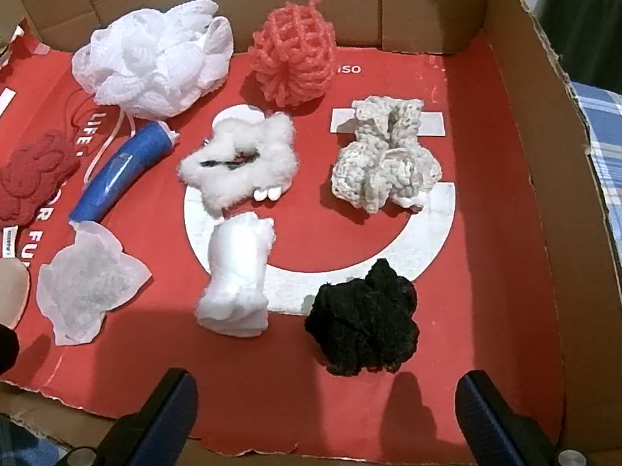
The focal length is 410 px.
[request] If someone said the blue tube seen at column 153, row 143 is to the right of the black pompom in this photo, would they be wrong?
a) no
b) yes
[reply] b) yes
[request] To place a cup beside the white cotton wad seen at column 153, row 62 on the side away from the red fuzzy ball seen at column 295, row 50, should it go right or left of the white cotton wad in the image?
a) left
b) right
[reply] a) left
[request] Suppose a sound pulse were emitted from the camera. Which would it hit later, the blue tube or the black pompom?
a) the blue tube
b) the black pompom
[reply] a) the blue tube
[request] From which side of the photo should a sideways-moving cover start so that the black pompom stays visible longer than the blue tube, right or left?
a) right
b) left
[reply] b) left
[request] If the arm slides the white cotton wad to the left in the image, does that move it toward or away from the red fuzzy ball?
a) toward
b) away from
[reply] b) away from
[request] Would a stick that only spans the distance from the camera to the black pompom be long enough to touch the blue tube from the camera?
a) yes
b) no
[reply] b) no
